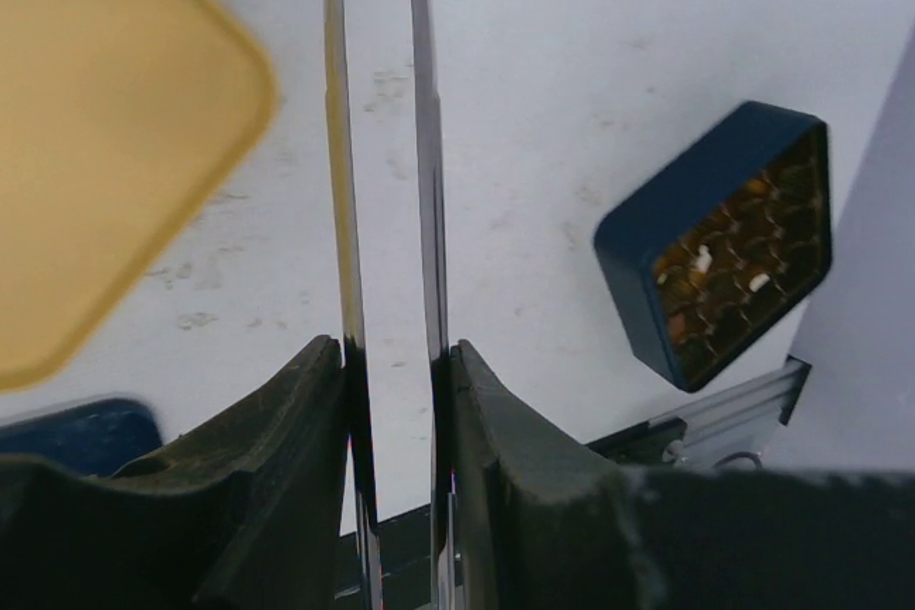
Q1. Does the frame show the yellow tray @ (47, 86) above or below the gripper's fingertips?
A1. Above

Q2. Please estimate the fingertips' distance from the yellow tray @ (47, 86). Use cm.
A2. Approximately 22.2cm

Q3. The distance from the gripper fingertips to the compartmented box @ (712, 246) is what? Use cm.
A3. Approximately 41.6cm

